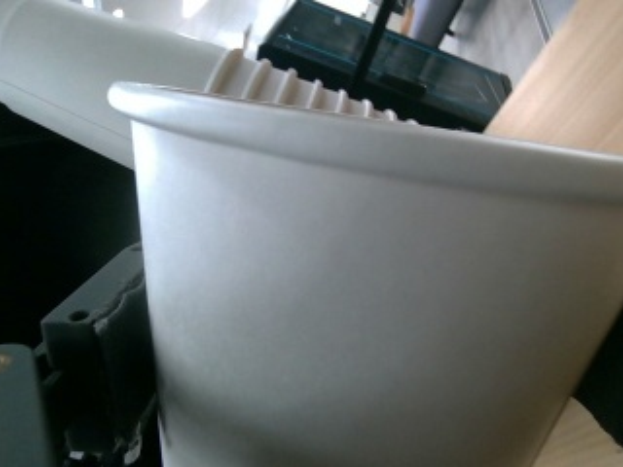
Distance from the surface at x=195, y=82 to the cup near x=374, y=292?
Options: 29 mm | 53 mm | 97 mm | 176 mm
176 mm
Say which is nearer to the lens: the surface at x=71, y=123 or the cup near x=374, y=292.
Options: the cup near x=374, y=292 | the surface at x=71, y=123
the cup near x=374, y=292
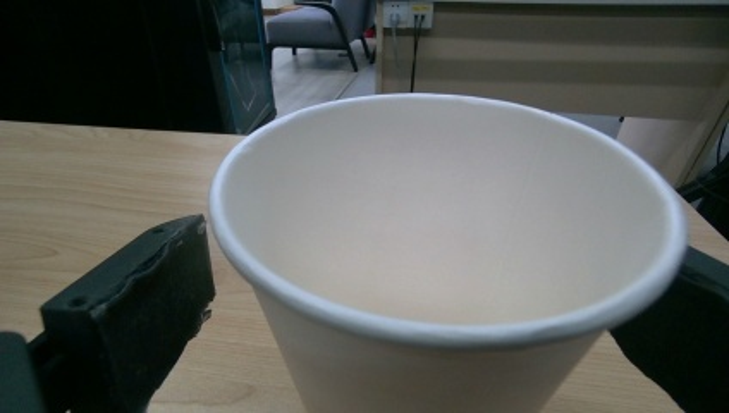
Distance from the surface at x=219, y=112 to the cup near x=447, y=258?
Options: 4632 mm | 1494 mm | 849 mm | 2631 mm
1494 mm
Say which is nearer to the lens: the cup near x=447, y=258 or the surface at x=401, y=19.
Options: the surface at x=401, y=19 | the cup near x=447, y=258
the cup near x=447, y=258
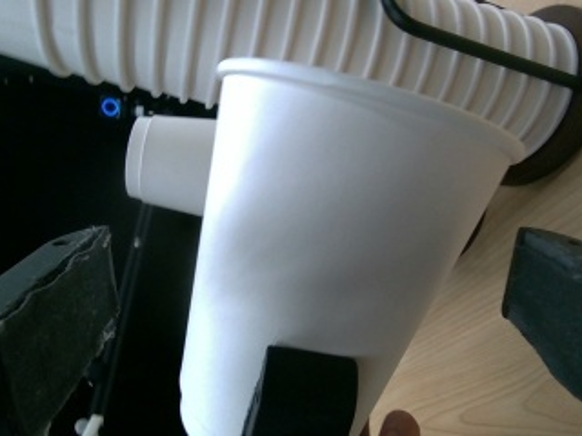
Distance from the surface at x=46, y=106 to the cup near x=326, y=246?
Options: 754 mm | 1620 mm
1620 mm
Say which is nearer to the lens: the surface at x=424, y=286 or the surface at x=482, y=104.
Options: the surface at x=482, y=104 | the surface at x=424, y=286
the surface at x=424, y=286
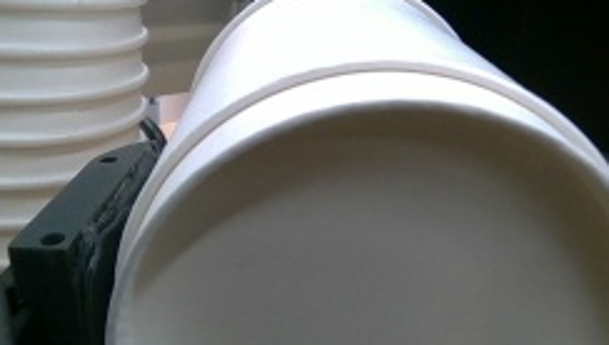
Distance from the surface at x=405, y=163 to the cup near x=393, y=283?
Options: 15 mm | 31 mm
15 mm
Say which is nearer to the lens: the surface at x=365, y=41 or the surface at x=545, y=23.
Options: the surface at x=545, y=23 | the surface at x=365, y=41
the surface at x=365, y=41
